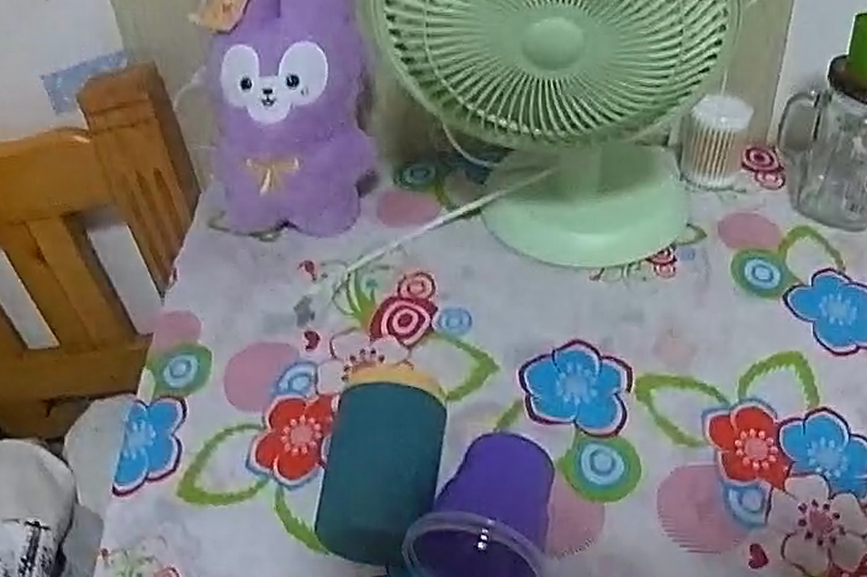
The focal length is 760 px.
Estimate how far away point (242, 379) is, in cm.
52.4
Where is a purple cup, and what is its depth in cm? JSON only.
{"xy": [482, 536], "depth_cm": 40.1}
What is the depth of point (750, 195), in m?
0.662
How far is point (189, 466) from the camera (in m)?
0.477
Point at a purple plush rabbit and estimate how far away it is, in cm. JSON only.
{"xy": [284, 74], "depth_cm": 53.1}
